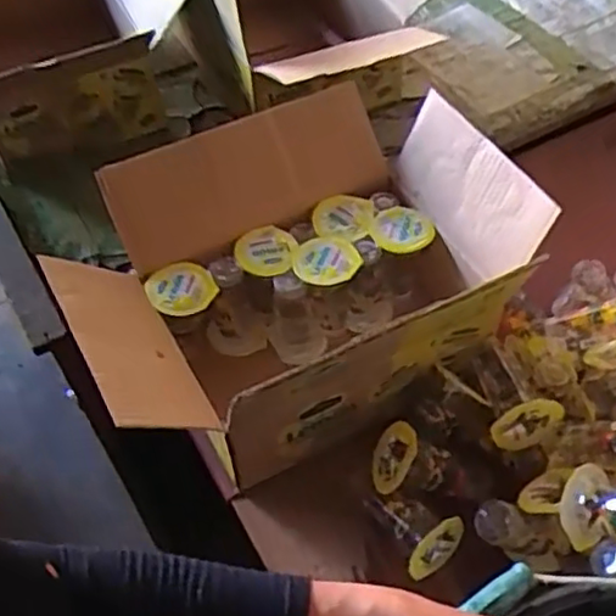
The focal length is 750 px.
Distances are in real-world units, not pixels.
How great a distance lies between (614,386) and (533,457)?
0.11 meters

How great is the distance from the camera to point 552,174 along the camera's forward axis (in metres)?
1.07

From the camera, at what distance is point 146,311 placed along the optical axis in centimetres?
79.9

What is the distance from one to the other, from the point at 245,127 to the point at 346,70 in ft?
0.55

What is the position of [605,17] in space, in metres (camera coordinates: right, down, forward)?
(0.502, -0.489, 1.276)

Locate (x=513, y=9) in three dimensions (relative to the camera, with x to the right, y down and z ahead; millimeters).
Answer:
(361, -524, 1341)

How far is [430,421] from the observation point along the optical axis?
0.79 meters

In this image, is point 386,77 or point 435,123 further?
point 386,77

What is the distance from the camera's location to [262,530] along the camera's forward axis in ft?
2.74

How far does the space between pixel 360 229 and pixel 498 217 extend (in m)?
0.16

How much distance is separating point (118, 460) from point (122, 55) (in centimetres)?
52.0

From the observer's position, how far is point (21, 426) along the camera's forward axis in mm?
1670

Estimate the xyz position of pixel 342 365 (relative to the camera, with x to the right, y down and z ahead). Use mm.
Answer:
(32, 54, 695)

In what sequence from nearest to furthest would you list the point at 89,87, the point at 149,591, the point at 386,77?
the point at 149,591, the point at 89,87, the point at 386,77

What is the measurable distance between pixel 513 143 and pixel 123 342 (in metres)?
0.70

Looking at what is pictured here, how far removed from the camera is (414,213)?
2.931 feet

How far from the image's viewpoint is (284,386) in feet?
2.15

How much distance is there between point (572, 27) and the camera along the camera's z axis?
1.27 meters

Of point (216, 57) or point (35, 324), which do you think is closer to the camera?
point (35, 324)

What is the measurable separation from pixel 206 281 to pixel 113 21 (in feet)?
1.47

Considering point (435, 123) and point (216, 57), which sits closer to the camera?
point (435, 123)

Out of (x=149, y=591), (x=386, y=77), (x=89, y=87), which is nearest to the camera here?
(x=149, y=591)

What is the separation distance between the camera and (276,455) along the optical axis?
0.79 metres
